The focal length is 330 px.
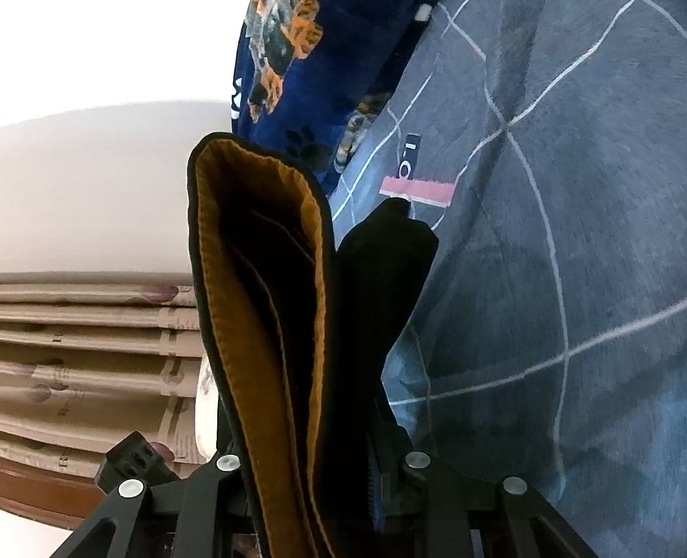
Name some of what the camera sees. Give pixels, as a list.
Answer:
- wooden door (17, 485)

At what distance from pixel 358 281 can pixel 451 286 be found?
0.323ft

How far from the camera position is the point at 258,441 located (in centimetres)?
6.9

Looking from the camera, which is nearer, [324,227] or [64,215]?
[324,227]

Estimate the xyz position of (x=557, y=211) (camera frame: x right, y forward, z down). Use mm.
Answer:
(96, 123, -33)

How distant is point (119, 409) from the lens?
2.697ft

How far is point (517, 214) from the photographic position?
146mm

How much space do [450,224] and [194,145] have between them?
502 mm

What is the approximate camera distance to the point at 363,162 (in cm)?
32.0

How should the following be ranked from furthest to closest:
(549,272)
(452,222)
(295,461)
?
(452,222)
(549,272)
(295,461)

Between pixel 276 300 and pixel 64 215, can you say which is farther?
pixel 64 215

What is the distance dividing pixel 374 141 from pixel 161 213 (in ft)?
1.884

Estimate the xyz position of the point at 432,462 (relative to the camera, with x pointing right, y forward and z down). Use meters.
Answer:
(0.024, 0.075, 0.048)

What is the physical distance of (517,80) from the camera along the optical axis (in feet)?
0.456

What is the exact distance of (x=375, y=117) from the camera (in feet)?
0.929

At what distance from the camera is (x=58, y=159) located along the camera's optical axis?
430 millimetres

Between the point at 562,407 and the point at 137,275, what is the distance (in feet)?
3.550

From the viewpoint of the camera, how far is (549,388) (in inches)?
4.38
